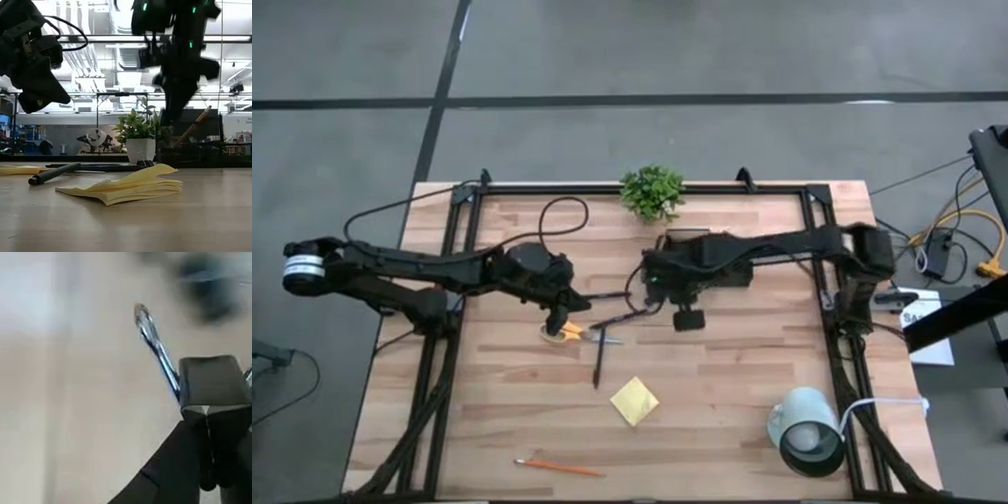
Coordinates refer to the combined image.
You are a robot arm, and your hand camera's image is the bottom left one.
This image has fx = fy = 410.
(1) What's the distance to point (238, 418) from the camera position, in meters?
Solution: 0.085 m.
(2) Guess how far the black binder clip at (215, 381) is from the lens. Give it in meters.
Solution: 0.096 m.
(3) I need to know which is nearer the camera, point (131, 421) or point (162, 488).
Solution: Point (162, 488).
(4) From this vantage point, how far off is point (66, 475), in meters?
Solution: 0.196 m.
